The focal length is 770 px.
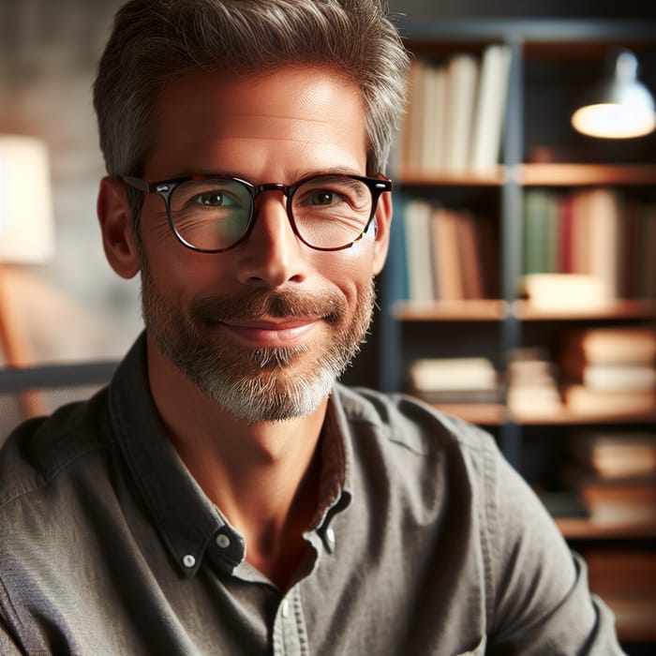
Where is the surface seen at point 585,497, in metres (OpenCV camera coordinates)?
(0.97, 0.63, 2.88)

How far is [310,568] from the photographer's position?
1.01 metres

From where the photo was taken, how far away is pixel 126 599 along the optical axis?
2.95 ft

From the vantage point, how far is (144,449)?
99 cm

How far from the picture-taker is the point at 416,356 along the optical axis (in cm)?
333

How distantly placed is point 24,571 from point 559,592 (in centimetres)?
72

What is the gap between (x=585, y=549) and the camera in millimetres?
3129

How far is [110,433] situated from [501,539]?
574mm

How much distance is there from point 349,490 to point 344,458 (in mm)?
48

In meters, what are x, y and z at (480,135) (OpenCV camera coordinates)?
(0.56, -0.70, 2.80)

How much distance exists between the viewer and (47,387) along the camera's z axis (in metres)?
1.21

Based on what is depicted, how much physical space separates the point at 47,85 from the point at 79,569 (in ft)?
8.93

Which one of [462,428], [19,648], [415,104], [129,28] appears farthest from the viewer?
[415,104]

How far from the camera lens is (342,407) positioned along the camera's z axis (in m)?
1.19

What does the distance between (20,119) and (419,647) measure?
2.80 metres

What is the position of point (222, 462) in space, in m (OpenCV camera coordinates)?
(-0.14, 0.18, 1.03)

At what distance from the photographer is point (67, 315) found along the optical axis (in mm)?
3225

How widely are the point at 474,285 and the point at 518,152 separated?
513mm

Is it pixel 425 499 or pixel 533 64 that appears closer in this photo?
pixel 425 499

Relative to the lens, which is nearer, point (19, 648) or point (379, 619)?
point (19, 648)

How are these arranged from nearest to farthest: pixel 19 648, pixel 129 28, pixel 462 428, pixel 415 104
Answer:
pixel 19 648, pixel 129 28, pixel 462 428, pixel 415 104

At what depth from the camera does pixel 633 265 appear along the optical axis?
2910 mm
